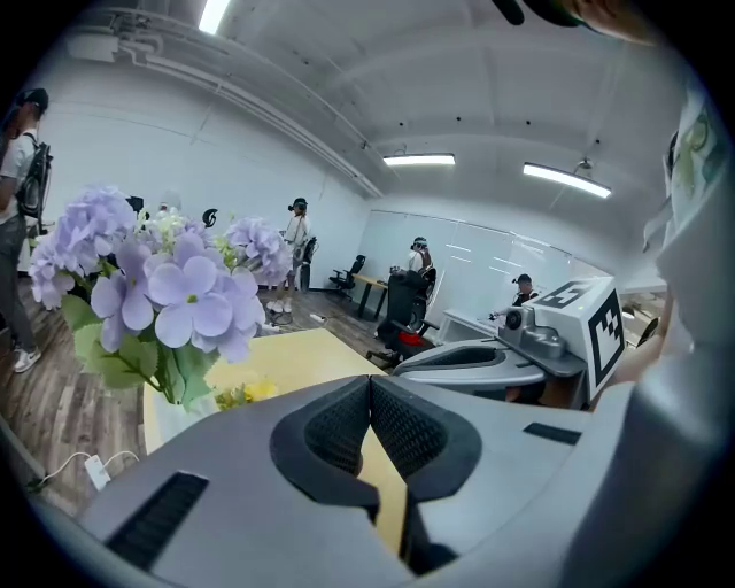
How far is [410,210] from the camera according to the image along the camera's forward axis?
13.484 feet

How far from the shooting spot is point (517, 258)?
2848mm

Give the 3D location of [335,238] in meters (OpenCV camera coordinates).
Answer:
(-0.872, -1.357, 4.380)

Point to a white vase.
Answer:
[172,416]

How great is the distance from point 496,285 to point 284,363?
3839mm

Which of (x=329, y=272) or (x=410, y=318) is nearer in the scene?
(x=410, y=318)

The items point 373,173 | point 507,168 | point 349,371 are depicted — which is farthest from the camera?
point 373,173

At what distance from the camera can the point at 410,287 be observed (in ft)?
6.64

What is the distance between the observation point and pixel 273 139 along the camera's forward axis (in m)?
2.42

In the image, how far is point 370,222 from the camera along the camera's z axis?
4.74 meters

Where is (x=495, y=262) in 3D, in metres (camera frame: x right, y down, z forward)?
(2.585, -0.570, 3.084)

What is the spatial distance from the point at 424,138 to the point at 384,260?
2.95m

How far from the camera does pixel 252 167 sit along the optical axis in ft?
7.73

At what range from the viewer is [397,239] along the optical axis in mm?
4263

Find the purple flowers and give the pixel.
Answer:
(149,287)

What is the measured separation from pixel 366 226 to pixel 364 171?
1.51 metres

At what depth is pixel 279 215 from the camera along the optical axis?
10.185ft

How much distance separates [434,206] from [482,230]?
1263 mm
